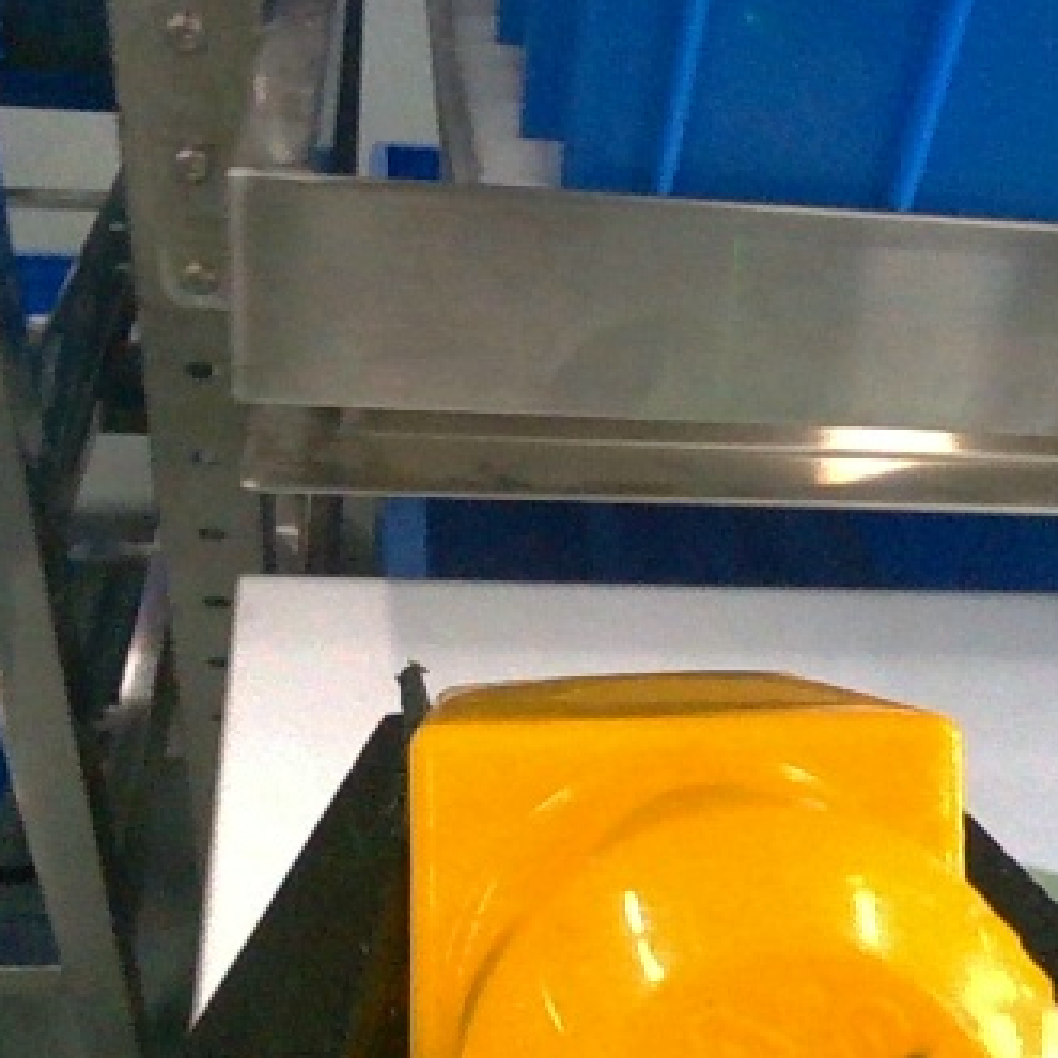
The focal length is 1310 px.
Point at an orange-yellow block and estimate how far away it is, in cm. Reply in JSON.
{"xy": [716, 979], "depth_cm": 6.0}
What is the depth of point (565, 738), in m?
0.07
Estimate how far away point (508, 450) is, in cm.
40.3
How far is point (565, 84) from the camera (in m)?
0.34
